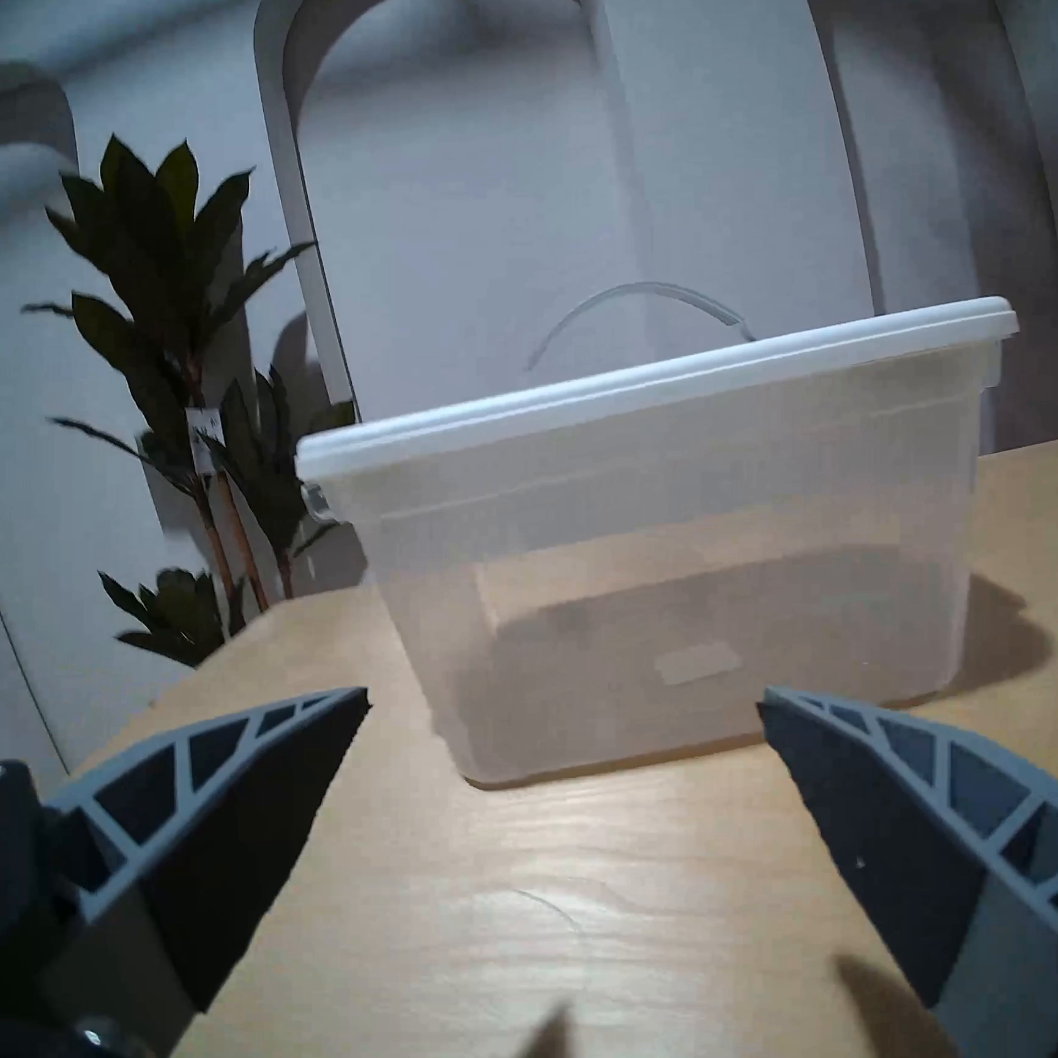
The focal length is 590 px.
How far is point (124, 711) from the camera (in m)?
1.60
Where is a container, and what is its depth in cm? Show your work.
Position in the image: (605, 555)
Endpoints: (391, 615), (971, 492)
Apparent span = √((971 − 391)² + (615 − 492)²) = 593 px
Actual span ≈ 23.5 cm
Distance from the camera = focal length × actual span / apparent span = 590 × 23.5 / 593 = 23.4 cm
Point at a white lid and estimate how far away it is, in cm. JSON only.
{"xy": [464, 425], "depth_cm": 19.7}
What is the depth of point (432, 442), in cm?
19.9
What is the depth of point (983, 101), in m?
1.45
